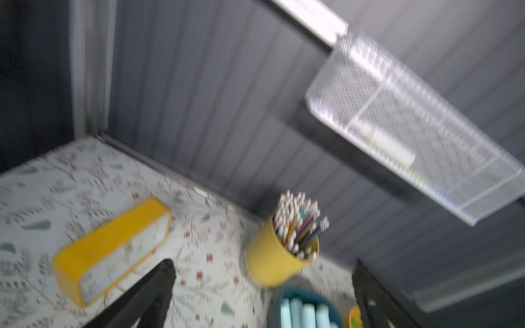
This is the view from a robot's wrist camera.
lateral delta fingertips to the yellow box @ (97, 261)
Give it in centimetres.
left by 20.9 cm
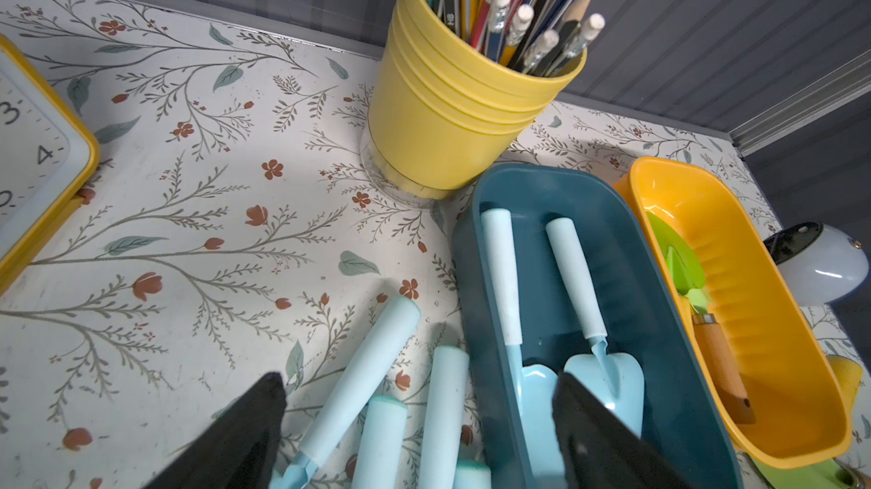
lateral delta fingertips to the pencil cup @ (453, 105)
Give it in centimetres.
right by 2.1 cm
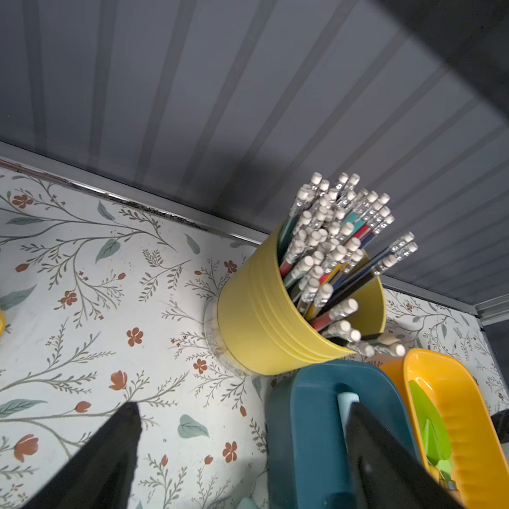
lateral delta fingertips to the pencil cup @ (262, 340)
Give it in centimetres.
right by 1.8 cm
